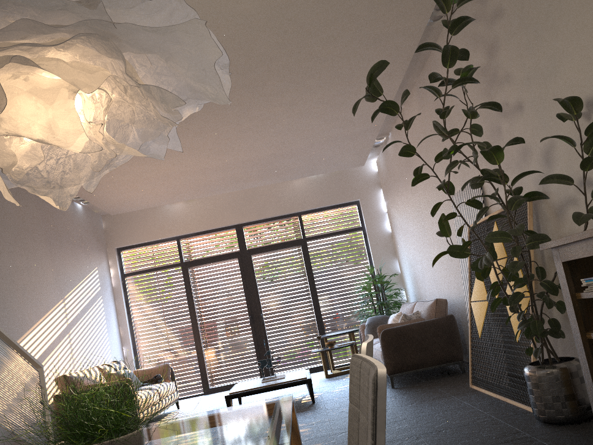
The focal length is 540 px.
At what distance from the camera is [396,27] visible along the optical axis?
16.6 ft

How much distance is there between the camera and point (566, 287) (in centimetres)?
314

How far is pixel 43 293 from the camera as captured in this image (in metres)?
6.96

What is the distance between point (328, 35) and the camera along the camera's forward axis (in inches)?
195

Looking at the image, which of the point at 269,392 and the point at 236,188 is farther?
the point at 236,188

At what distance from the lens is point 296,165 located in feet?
29.1

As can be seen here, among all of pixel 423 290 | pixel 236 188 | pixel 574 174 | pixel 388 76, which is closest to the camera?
pixel 574 174

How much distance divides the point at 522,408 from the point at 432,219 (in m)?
3.39

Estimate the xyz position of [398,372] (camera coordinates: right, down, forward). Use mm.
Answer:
(1192, 1756, 6239)

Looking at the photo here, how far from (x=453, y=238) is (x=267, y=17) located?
11.1 feet

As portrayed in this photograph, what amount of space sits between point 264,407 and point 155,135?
1.08m

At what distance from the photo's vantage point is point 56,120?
1.41 meters

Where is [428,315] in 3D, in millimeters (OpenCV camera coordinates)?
(1601, 1133, 6516)

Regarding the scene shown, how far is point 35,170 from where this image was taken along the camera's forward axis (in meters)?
1.66

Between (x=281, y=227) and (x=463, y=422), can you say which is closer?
(x=463, y=422)

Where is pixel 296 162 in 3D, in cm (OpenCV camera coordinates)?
(0, -95, 866)

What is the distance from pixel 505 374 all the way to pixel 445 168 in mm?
2590

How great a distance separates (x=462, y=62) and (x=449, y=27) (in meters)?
1.38

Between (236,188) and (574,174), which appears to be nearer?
(574,174)

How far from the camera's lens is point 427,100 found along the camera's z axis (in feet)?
21.1

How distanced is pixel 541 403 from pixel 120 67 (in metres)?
3.33

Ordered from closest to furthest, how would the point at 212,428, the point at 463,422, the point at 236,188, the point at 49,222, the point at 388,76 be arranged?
the point at 212,428 < the point at 463,422 < the point at 388,76 < the point at 49,222 < the point at 236,188

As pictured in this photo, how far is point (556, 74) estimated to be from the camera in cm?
365
